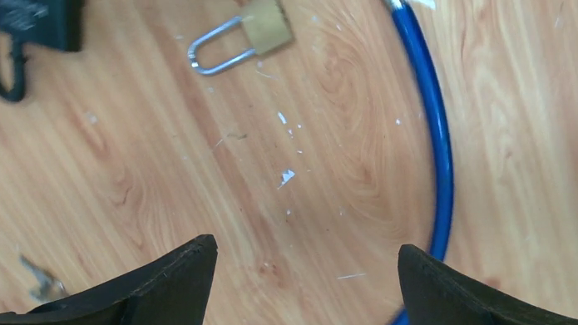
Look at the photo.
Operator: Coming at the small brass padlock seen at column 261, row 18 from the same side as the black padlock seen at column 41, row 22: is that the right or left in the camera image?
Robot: Left
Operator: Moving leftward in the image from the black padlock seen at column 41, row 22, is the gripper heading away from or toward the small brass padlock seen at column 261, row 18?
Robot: Away from
